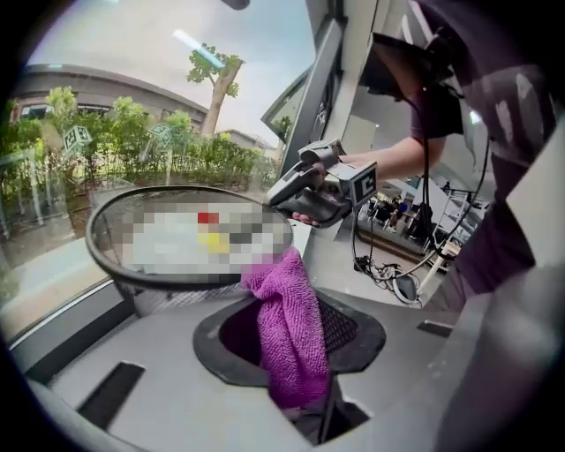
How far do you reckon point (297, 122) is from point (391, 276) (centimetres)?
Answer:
176.0 cm
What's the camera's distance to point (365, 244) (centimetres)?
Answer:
220.1 cm
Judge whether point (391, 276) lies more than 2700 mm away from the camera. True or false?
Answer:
False
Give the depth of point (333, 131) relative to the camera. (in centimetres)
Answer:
147.0 cm
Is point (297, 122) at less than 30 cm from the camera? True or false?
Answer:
False
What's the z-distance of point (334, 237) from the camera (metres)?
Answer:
1.816 m
